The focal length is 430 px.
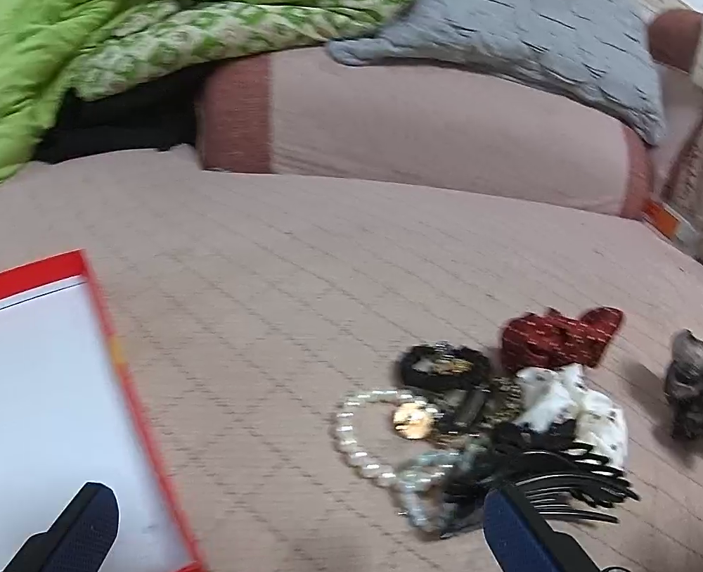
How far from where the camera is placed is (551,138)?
2.096ft

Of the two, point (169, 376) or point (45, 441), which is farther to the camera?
point (169, 376)

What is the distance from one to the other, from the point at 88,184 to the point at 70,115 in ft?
0.598

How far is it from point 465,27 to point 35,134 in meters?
0.641

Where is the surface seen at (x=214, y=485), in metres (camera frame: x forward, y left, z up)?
(0.183, 0.065, -0.094)

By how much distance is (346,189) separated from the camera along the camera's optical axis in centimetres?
54.0

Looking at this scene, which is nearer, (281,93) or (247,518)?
(247,518)

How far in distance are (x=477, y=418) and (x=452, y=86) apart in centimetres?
53.5

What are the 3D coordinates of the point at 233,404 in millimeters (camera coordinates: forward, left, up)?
(229, 66, -65)

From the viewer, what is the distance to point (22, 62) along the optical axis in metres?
0.418

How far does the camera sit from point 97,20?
0.487m

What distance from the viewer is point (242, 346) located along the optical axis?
0.269 metres

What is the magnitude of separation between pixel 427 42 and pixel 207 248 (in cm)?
44.2

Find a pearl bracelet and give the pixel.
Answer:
[360,440]

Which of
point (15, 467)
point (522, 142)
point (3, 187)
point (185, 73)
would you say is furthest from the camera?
point (522, 142)

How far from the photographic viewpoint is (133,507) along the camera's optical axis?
0.155 meters

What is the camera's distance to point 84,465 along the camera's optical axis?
165mm

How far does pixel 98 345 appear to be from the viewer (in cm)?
23.6
